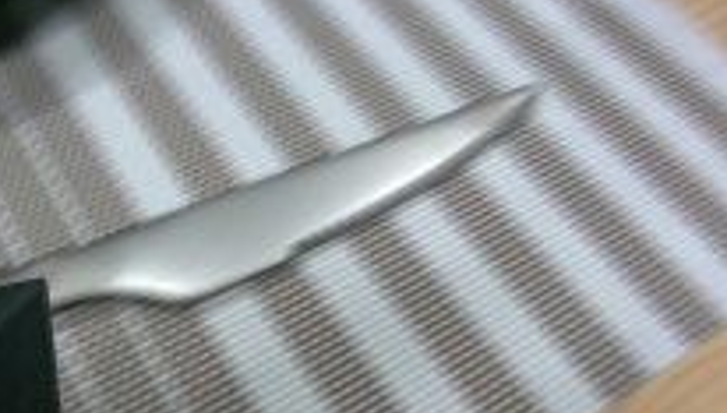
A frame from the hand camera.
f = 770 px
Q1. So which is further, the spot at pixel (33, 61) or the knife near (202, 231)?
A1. the spot at pixel (33, 61)

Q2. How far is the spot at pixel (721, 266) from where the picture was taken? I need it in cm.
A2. ~17 cm

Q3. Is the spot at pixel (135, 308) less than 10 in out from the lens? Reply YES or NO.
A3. YES

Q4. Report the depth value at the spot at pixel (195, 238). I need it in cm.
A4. ~15 cm

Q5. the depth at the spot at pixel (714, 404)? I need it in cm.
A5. ~15 cm

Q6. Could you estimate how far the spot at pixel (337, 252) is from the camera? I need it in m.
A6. ~0.16 m

